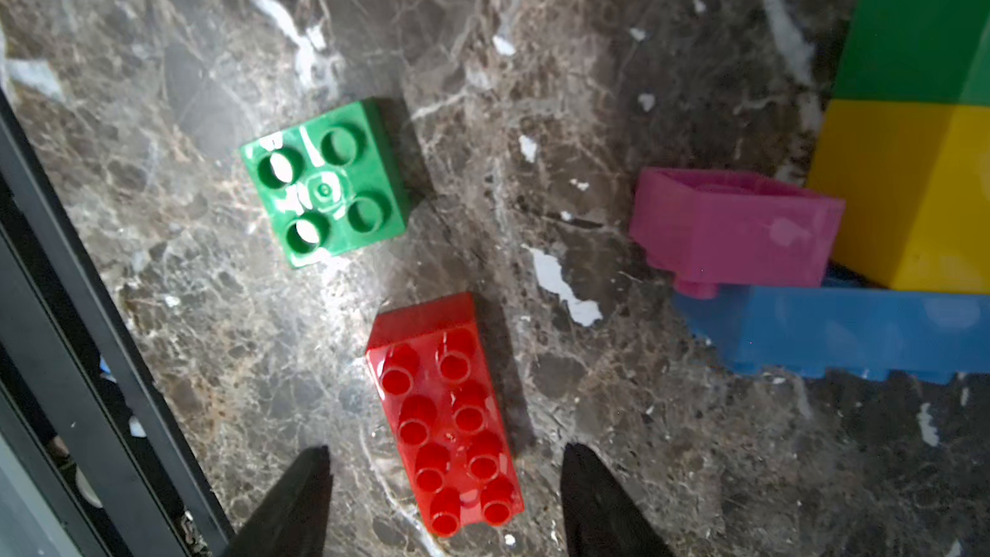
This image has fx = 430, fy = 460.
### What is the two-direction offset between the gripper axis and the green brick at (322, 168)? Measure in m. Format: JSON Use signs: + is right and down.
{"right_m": -0.028, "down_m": -0.052}

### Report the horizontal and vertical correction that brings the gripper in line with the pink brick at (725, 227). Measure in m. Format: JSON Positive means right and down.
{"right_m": 0.062, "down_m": -0.044}

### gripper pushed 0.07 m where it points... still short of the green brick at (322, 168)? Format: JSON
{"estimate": false}

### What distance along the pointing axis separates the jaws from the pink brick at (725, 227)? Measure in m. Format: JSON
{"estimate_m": 0.023}

